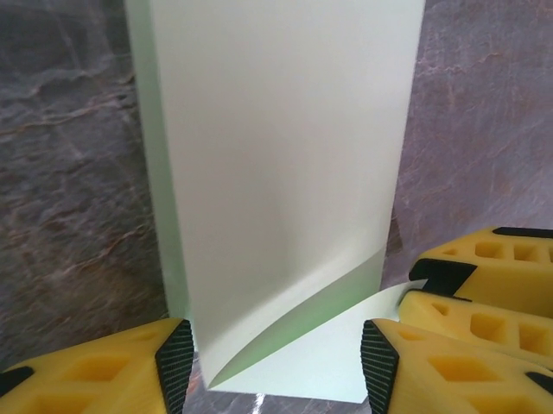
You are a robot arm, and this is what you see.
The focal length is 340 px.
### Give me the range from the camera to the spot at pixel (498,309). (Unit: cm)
about 11.3 cm

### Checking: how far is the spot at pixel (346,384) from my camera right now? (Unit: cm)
about 16.7 cm

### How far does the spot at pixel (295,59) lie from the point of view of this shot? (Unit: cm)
about 9.1 cm

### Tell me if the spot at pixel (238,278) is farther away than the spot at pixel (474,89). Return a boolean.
false

